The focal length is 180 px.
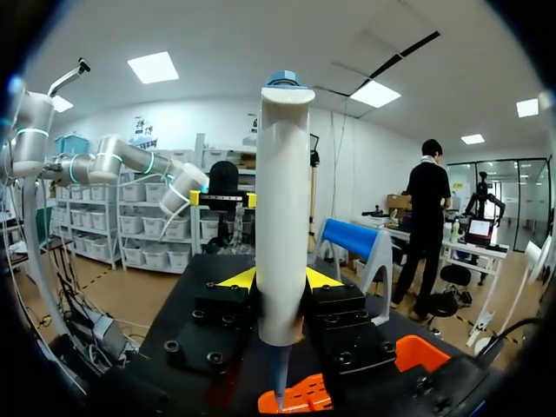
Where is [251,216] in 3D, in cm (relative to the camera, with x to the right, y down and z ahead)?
(-33.8, 15.3, 204.1)

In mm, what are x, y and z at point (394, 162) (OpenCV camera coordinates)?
(2373, -842, 3254)

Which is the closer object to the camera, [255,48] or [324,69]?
[255,48]

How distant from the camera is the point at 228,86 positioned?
2.16 m

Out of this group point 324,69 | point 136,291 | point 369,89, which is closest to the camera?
point 136,291

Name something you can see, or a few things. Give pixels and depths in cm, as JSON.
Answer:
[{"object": "pipette", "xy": [282, 226], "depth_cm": 7.7}, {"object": "blue stand", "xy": [353, 237], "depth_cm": 44.9}]

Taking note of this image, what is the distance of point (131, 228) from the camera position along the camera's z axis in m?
1.73

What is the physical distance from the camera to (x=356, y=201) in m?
3.04

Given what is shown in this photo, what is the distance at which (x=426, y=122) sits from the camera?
2438 mm

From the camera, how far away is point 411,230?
1.32 metres

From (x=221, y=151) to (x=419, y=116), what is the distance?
131.67 inches

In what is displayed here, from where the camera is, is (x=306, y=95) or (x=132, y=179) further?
(x=132, y=179)

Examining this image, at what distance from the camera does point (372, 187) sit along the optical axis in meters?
3.12

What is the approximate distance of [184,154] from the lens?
1934mm

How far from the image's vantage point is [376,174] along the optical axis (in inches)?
123.42

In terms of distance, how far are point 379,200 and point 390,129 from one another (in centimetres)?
159.8

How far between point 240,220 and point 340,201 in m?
1.79

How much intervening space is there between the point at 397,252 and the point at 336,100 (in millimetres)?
2342
